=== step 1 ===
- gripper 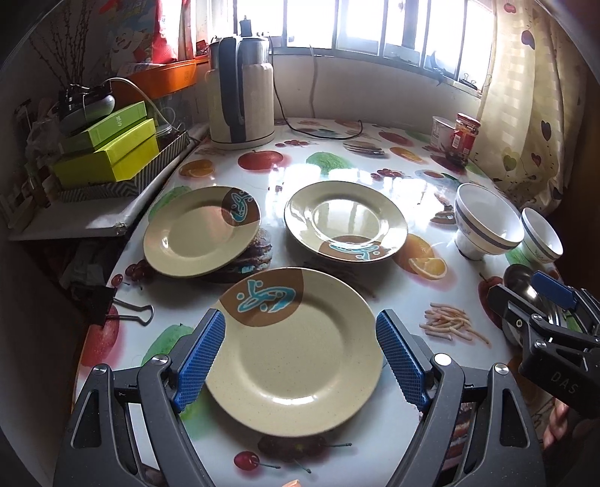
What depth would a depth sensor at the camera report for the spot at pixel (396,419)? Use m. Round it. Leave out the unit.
0.14
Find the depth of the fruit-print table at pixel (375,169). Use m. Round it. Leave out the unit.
0.39
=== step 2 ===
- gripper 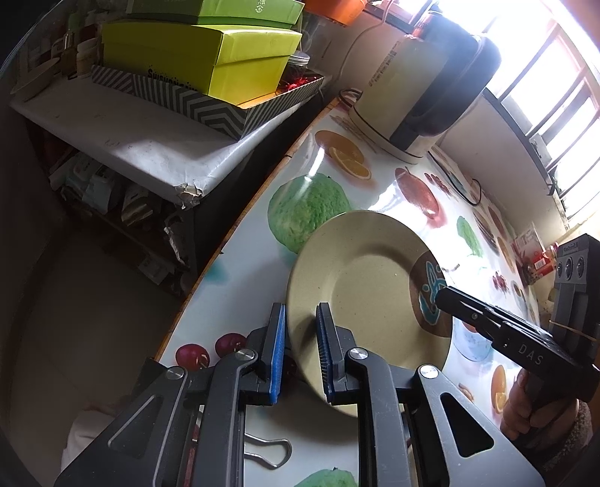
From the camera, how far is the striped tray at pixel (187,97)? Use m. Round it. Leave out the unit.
0.17
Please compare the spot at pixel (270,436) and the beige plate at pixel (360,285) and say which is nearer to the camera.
spot at pixel (270,436)
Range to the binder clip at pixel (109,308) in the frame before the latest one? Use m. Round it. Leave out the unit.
0.19
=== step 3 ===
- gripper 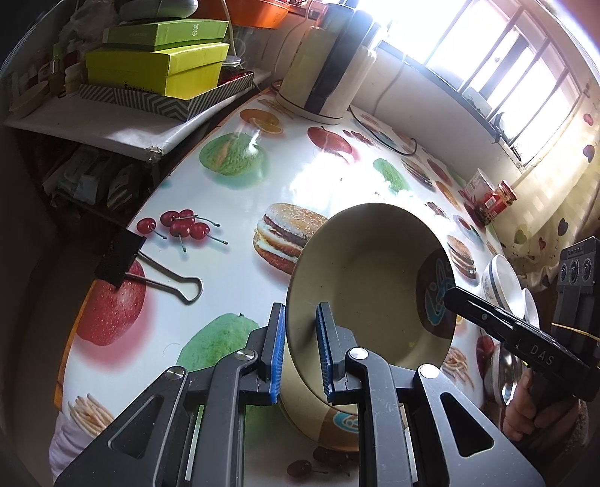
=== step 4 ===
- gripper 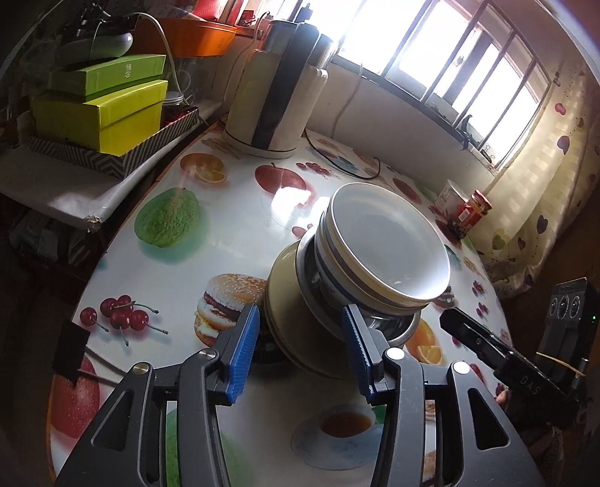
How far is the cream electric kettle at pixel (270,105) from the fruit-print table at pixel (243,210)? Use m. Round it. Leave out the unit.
0.14
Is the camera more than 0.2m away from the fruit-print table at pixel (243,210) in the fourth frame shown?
yep
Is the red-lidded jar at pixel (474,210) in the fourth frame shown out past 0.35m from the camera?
yep
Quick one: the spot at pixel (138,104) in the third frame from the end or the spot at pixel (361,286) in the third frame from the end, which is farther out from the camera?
spot at pixel (138,104) in the third frame from the end
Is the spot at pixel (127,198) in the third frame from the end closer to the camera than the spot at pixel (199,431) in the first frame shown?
nope
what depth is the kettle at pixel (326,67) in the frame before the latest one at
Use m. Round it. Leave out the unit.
0.25
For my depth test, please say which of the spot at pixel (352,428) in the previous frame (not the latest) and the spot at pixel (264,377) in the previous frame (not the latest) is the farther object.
spot at pixel (352,428) in the previous frame (not the latest)
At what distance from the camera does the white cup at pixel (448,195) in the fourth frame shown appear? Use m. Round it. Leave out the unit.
0.53
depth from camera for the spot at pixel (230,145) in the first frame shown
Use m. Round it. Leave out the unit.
0.42
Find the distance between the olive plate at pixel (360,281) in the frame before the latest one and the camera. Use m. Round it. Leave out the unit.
0.15
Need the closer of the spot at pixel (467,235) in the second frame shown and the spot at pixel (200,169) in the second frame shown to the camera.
spot at pixel (200,169) in the second frame shown
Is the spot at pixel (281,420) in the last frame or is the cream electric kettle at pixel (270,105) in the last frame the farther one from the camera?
cream electric kettle at pixel (270,105) in the last frame
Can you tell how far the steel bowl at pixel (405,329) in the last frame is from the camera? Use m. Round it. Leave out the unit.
0.17
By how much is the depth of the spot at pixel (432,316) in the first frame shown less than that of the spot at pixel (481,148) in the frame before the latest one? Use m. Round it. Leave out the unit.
0.33
